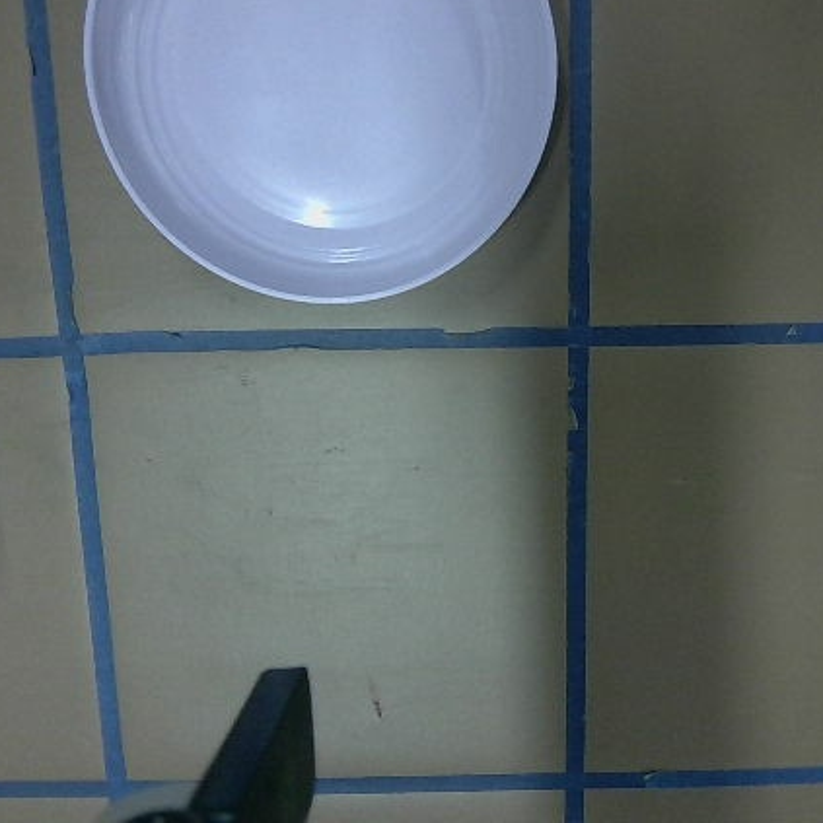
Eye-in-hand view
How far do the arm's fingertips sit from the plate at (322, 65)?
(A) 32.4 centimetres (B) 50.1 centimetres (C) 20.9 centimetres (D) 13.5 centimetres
A
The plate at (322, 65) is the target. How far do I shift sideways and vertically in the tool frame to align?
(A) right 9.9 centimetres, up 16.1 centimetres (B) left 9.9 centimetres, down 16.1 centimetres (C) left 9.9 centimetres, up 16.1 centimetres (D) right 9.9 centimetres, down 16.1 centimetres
C
